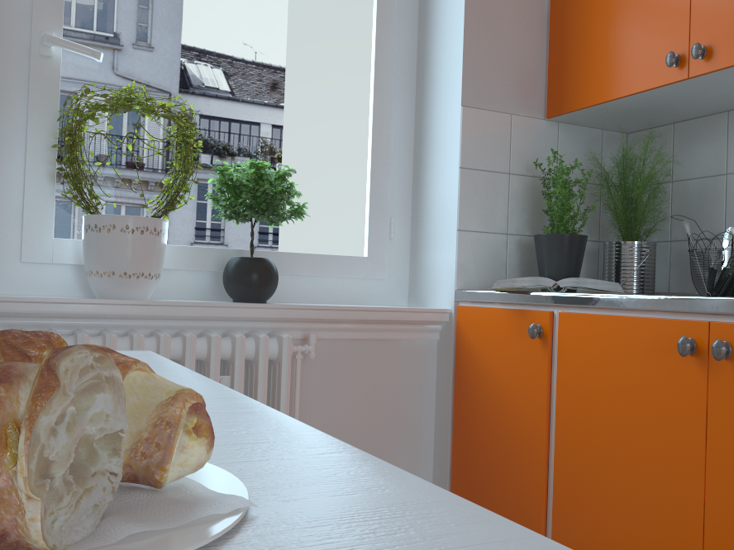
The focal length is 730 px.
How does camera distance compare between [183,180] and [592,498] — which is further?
[183,180]

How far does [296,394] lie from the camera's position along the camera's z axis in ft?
6.47

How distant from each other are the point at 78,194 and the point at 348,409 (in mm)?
951

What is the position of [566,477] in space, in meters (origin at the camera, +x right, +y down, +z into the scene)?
(0.47, 0.48, 1.76)

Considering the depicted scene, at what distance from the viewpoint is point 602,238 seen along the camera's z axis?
2.46 m

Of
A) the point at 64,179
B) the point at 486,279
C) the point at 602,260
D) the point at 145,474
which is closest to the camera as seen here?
the point at 145,474

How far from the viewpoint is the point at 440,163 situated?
2.29 metres

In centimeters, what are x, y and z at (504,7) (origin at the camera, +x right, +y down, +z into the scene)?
(42, -83, 229)

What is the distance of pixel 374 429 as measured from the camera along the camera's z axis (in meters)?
2.17

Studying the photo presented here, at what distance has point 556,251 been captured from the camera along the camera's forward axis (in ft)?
6.95

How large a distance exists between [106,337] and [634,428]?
1.19 metres

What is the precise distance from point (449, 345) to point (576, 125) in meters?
0.85

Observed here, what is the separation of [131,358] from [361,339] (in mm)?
1880

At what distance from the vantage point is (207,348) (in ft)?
6.00

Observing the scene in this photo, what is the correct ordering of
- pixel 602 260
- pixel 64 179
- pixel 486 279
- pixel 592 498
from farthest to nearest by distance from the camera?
pixel 602 260
pixel 486 279
pixel 64 179
pixel 592 498

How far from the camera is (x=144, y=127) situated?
202cm

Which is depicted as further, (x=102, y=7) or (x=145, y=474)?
(x=102, y=7)

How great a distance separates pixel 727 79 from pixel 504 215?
0.69 metres

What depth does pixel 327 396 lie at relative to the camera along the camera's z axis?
6.87 ft

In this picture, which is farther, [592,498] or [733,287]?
[733,287]

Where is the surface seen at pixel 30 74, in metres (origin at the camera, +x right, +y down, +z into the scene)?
(-0.88, -0.53, 1.87)

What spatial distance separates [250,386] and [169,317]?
0.28 metres

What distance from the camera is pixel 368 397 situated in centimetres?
216
